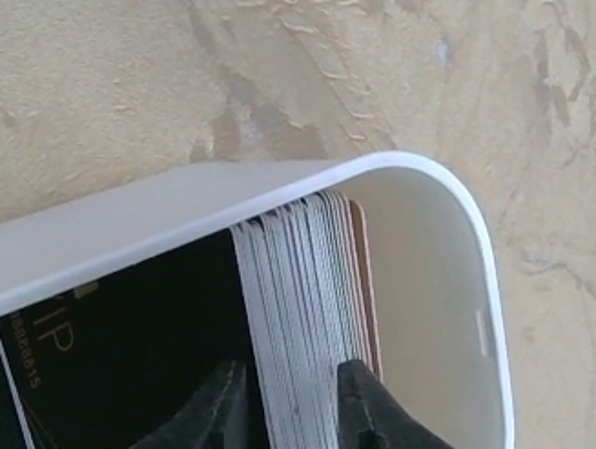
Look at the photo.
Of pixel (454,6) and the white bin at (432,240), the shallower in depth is the white bin at (432,240).
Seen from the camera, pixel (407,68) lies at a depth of 9.9 inches.
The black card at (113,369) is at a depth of 6.4 inches.
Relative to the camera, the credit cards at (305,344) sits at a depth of 6.1 inches.
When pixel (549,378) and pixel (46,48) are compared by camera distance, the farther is pixel (549,378).
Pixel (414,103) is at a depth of 10.0 inches.
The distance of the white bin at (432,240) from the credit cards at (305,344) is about 1.5 inches.
